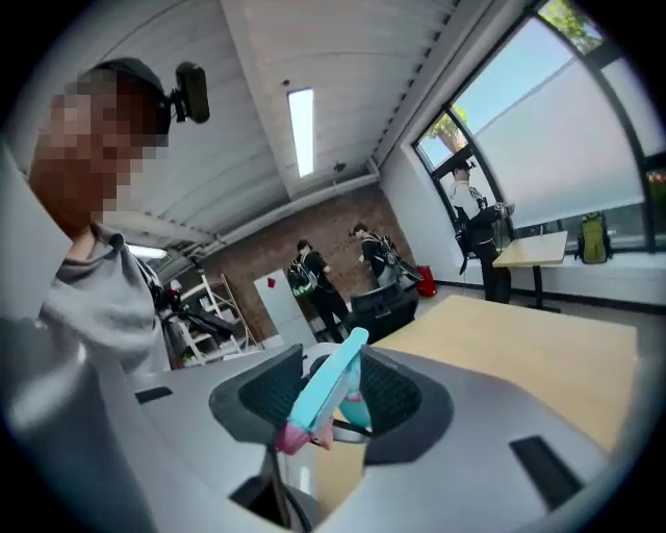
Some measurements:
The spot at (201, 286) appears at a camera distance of 2.29 m.
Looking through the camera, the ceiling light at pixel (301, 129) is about 1.16 m away.
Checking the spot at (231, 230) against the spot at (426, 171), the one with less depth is the spot at (426, 171).
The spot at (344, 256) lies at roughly 3.18 m from the camera.
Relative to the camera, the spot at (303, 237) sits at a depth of 3.09 m.
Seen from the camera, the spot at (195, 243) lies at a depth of 2.45 m.
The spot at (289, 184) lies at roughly 2.32 m from the camera.
